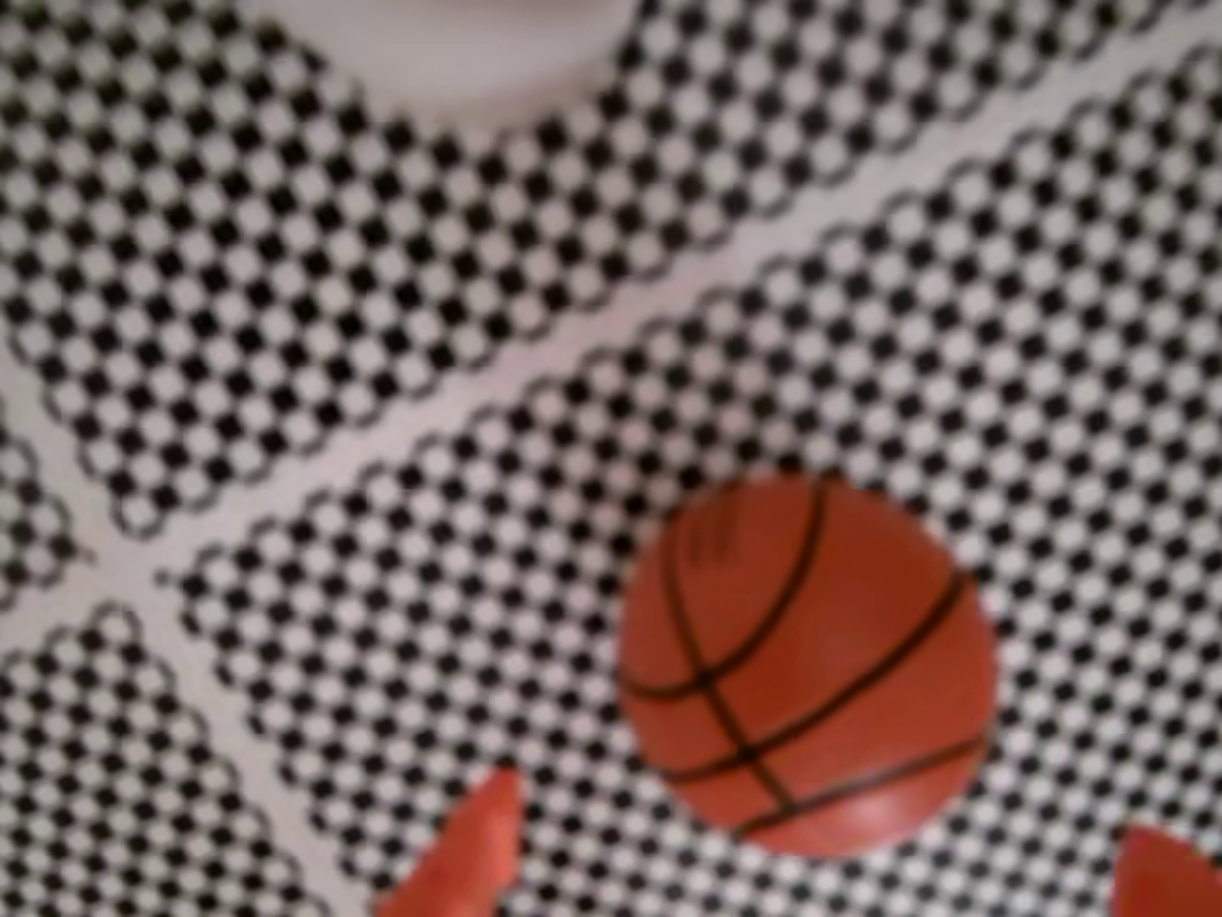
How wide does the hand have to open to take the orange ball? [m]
0.051
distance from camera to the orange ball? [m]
0.082
